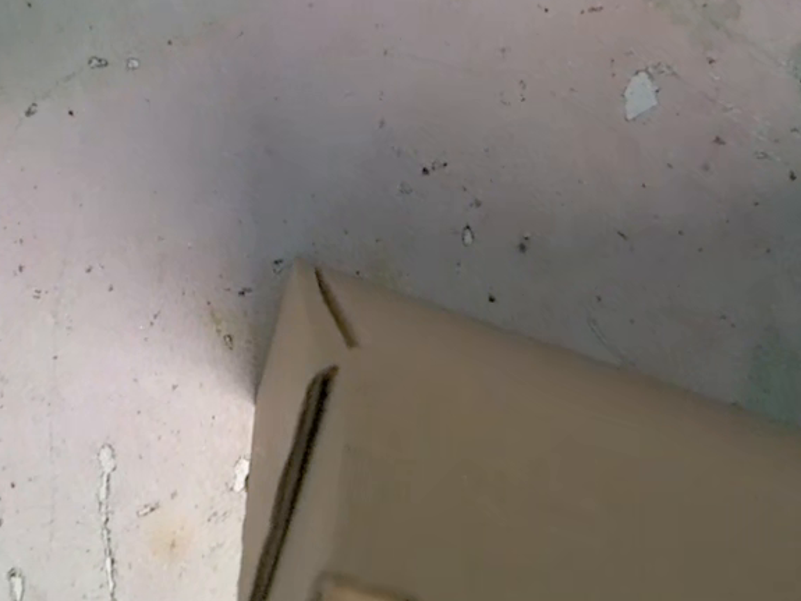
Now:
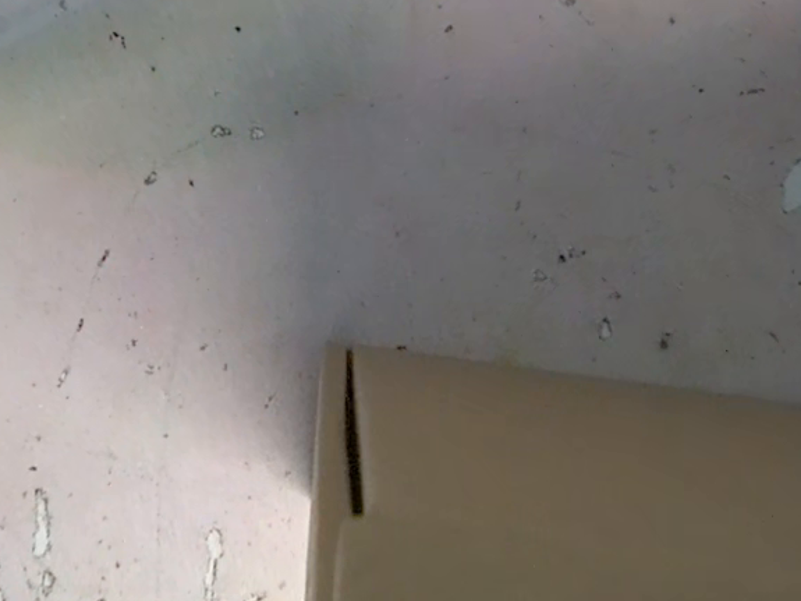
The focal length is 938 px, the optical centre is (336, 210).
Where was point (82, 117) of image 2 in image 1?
out of view
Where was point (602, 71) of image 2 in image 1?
out of view
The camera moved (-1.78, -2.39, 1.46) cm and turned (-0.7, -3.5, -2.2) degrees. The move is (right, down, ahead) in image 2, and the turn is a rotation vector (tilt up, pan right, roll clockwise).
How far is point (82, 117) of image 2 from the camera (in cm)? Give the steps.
In image 1: out of view, so can't triangulate
Depth ≈ 24.3 cm
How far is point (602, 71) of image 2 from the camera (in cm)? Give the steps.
In image 1: out of view, so can't triangulate
Depth ≈ 24.2 cm
